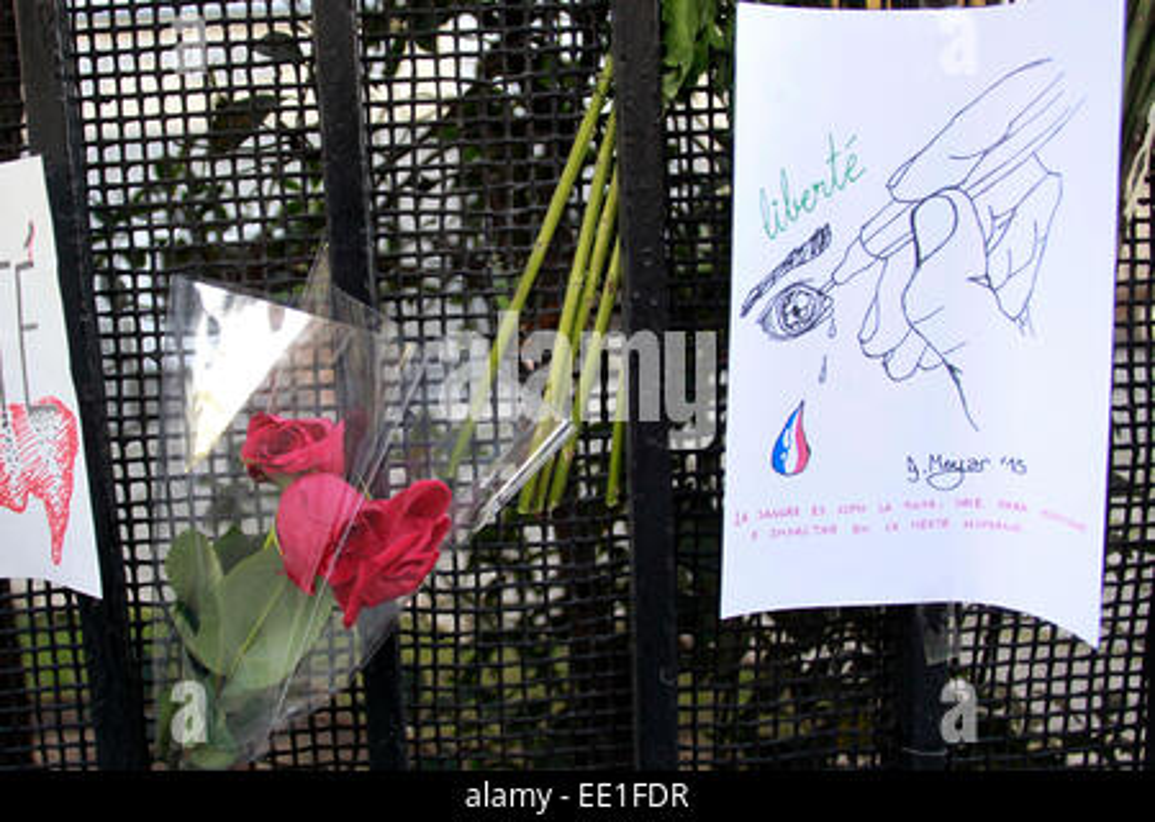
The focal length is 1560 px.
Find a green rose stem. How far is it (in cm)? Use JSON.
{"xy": [532, 260], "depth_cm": 83.7}
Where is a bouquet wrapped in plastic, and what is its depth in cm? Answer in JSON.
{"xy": [301, 507], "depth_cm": 74.4}
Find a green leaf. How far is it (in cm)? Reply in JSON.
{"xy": [260, 625], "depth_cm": 76.5}
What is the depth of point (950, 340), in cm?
82.7
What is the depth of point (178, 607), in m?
0.767
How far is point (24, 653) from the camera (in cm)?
89.7
